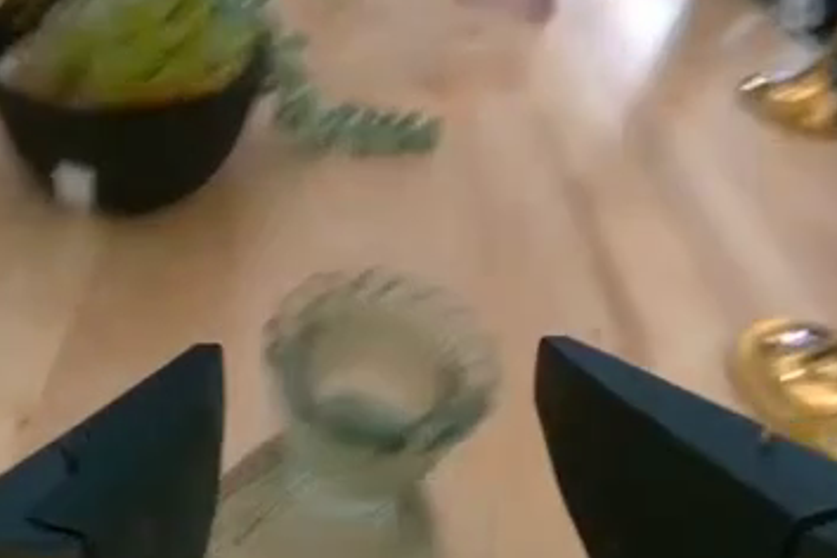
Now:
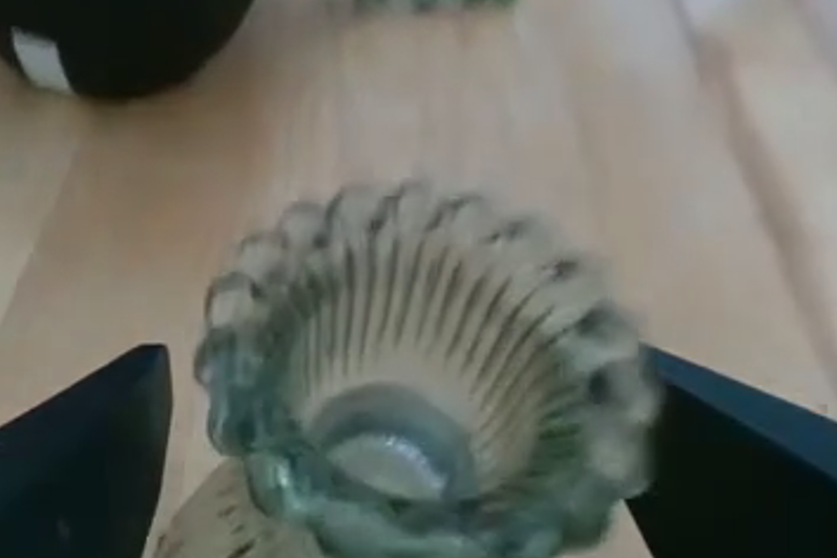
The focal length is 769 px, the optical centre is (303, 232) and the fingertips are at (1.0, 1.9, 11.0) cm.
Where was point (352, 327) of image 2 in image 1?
[339, 355]
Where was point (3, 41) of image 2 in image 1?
[47, 168]
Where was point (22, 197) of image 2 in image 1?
[56, 287]
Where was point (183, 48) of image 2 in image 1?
[184, 177]
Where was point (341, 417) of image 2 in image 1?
[332, 411]
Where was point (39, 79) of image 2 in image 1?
[67, 198]
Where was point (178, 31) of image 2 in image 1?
[181, 166]
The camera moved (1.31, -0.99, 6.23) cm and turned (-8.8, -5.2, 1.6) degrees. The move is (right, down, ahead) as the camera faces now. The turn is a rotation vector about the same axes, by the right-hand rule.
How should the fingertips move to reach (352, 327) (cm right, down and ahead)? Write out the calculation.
Same point in image 1: (339, 355)
Lens distortion: small
Corrected for the turn = (339, 355) rotated by (8.8, 5.2, -1.6) degrees = (410, 234)
Parallax in y = 234 - 327 = -93 px
Pixels from centre = 234 - 232 = 2 px
Depth = (focal length * move down - pixels from centre * move ahead) / parallax = (769 * (-0.99) - 2 * 6.23) / (-93) = (-761.31 - 12.46) / (-93) = -773.77 / (-93) = 8.3 cm
Right of the camera = (x - centre x) * depth / focal length = (352 - 303) * 8.3 / 769 = 0.5 cm
Down from the camera = (y - centre y) * depth / focal length = (327 - 232) * 8.3 / 769 = 1.0 cm
From the fingertips = (right, down, depth) - fingertips = (0.5, 1.0, 8.3) - (1.0, 1.9, 11.0) = (-0.5, -0.9, -2.7) cm
Between the fingers? maybe
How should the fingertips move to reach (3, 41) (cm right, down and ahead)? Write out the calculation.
Same point in image 1: (47, 168)
Lens distortion: small
Corrected for the turn = (47, 168) rotated by (8.8, 5.2, -1.6) degrees = (114, 56)
Parallax in x = 114 - 3 = 111 px
Pixels from centre = 114 - 303 = -189 px
Depth = (focal length * move right - pixels from centre * move ahead) / parallax = (769 * 1.31 - (-189) * 6.23) / 111 = (1007.39 - (-1177.47)) / 111 = 2184.86 / 111 = 19.7 cm
Right of the camera = (x - centre x) * depth / focal length = (3 - 303) * 19.7 / 769 = -7.7 cm
Down from the camera = (y - centre y) * depth / focal length = (41 - 232) * 19.7 / 769 = -4.9 cm
From the fingertips = (right, down, depth) - fingertips = (-7.7, -4.9, 19.7) - (1.0, 1.9, 11.0) = (-8.7, -6.8, 8.7) cm
Between the fingers? no
